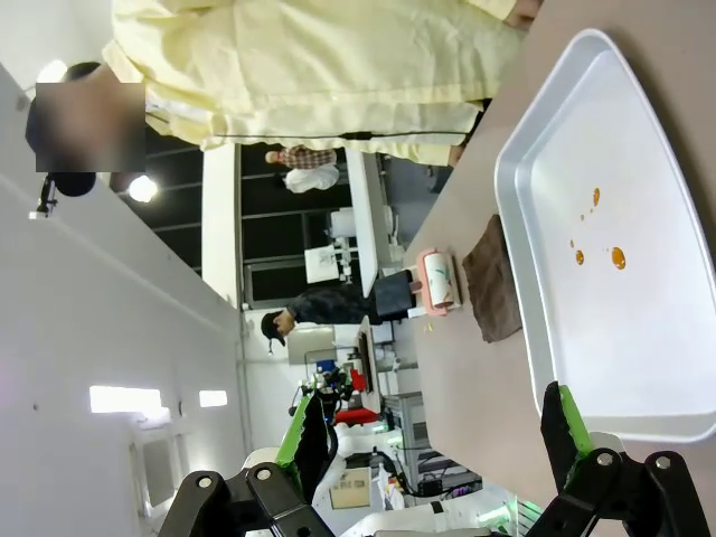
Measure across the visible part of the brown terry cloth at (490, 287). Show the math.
Actual size ≈ 16.0 cm
Opposite edges: (480, 238), (502, 338)
Apparent size = √((502 - 480)² + (338 - 238)²) = 102 px
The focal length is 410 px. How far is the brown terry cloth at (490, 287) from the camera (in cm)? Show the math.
Depth = focal length × actual size / apparent size = 410 × 16.0 / 102 = 64.3 cm
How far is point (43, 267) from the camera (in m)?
1.752
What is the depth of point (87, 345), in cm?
213.3
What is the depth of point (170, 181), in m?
5.776
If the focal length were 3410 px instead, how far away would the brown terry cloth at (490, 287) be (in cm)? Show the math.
Depth = focal length × actual size / apparent size = 3410 × 16.0 / 102 = 534.9 cm
